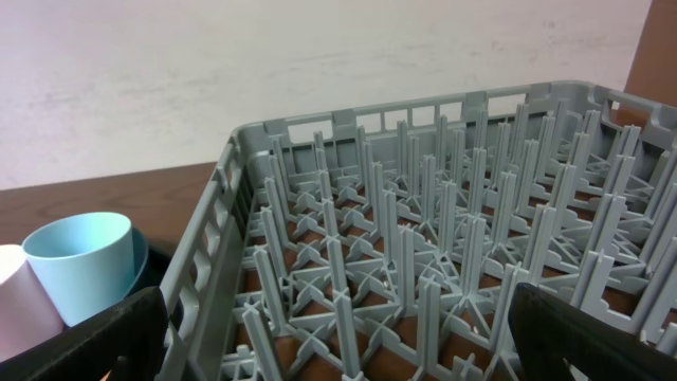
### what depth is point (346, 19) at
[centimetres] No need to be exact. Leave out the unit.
52

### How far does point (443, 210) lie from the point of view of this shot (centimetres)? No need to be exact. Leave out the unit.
32

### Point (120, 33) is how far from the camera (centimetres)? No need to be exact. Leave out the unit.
51

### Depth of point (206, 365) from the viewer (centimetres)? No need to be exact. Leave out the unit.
23

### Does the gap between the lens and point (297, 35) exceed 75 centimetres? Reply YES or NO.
NO

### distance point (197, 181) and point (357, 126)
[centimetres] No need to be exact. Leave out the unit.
28

